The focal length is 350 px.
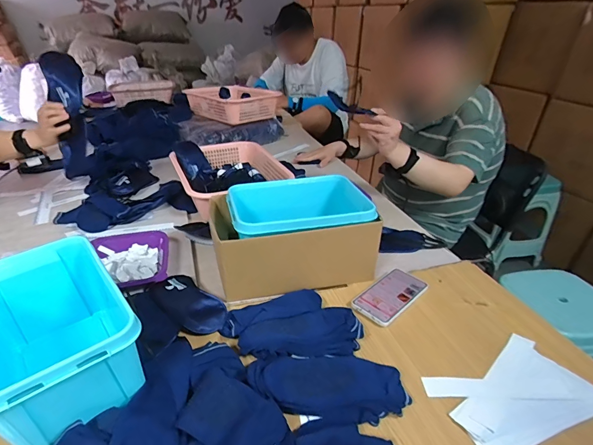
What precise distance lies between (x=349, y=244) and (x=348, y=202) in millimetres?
107

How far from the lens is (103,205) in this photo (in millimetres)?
878

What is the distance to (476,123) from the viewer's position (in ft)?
3.654

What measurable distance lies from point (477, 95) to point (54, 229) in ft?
4.088

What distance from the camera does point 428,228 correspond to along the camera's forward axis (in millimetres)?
1373

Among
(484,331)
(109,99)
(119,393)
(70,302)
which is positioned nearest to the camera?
(119,393)

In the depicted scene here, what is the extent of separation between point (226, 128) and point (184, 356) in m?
1.037

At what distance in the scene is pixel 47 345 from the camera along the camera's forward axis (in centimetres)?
54.5

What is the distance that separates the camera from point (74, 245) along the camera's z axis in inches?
22.10

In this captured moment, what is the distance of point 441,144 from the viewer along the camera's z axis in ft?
4.048

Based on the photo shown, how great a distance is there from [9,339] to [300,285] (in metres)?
0.521

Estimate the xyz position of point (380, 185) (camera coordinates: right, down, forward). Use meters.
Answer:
(0.324, -0.141, 1.425)

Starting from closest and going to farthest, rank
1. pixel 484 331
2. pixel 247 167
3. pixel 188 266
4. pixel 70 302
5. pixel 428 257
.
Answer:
pixel 70 302 → pixel 484 331 → pixel 188 266 → pixel 428 257 → pixel 247 167

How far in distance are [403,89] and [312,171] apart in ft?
1.357

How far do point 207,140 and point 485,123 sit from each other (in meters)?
0.916

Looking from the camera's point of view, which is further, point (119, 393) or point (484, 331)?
point (484, 331)

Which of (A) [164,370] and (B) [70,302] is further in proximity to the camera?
(B) [70,302]

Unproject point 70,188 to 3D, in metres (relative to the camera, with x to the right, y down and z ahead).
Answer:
(-0.723, -0.109, 1.080)

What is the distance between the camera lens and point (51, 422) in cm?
39.5

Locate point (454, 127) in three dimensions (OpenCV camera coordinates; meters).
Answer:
(0.476, -0.286, 1.143)

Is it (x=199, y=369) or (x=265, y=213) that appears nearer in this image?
(x=199, y=369)

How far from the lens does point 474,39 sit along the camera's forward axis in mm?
963

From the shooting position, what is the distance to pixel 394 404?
48.3 centimetres
